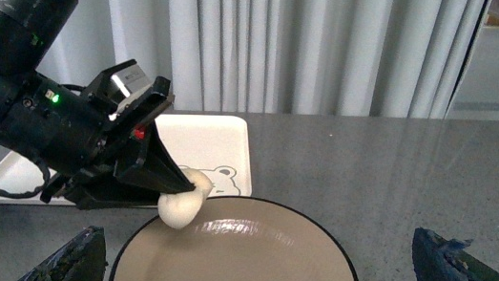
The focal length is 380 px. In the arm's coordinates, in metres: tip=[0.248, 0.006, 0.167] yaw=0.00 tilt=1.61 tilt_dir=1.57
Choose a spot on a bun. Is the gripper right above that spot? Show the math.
Bun: at (179, 206)
Going straight down, the gripper lands: below the picture
Offset right in the picture ≈ -0.048 m
Offset up in the picture ≈ 0.206 m
Picture right, in the arm's axes = (cos(yaw), sin(yaw)) = (cos(0.00), sin(0.00)) = (1.000, 0.000)
Picture up, in the arm's axes = (-sin(yaw), cos(yaw)) = (0.000, 1.000)
Move = offset right · picture right + offset up · picture up = -0.048 · (1.000, 0.000) + 0.206 · (0.000, 1.000) = (-0.048, 0.206) m
Target = tip + move = (0.248, 0.006) + (-0.048, 0.206) = (0.200, 0.212) m
Length of the move = √((-0.048)² + 0.206²) = 0.212 m
Lined up (within 0.02 m)? 0.212 ≥ 0.02, so no
